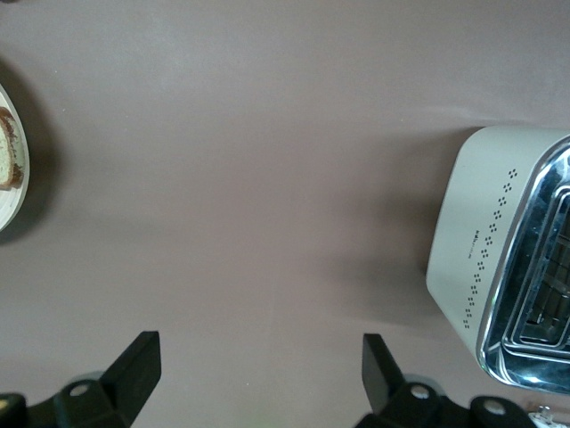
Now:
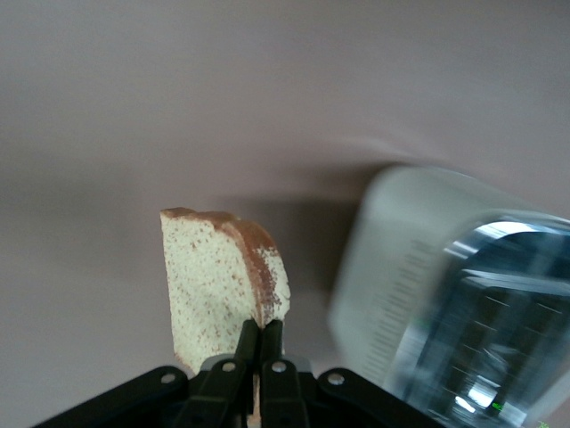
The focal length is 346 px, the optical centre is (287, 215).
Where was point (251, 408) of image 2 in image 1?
on the gripper
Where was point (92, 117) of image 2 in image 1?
[232, 107]
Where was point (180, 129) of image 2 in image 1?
[298, 112]
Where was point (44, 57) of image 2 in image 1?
[203, 66]
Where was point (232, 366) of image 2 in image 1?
on the gripper
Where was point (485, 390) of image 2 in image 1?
out of view
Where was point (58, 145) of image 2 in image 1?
[207, 131]
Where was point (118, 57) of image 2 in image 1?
[254, 60]
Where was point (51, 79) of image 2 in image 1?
[206, 82]
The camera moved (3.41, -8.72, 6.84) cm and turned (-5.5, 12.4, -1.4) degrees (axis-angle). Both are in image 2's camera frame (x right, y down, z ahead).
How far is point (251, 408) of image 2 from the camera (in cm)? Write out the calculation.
In image 1: it moves with the camera, so can't triangulate
Estimated depth ~ 12.6 cm
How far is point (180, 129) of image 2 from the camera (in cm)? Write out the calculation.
In image 1: (298, 112)
Lens distortion: small
With the camera's turn undone = (298, 112) rotated by (5.5, -12.4, 1.4) degrees = (224, 72)
Shift in y = 72 - 129 = -57 px
Pixels from centre = 72 - 215 = -143 px
Depth = (focal length * move down - pixels from centre * move ahead) / shift = (346 * (-8.72) - (-143) * 6.84) / (-57) = (-3017.12 - (-978.12)) / (-57) = -2039 / (-57) = 35.8 cm
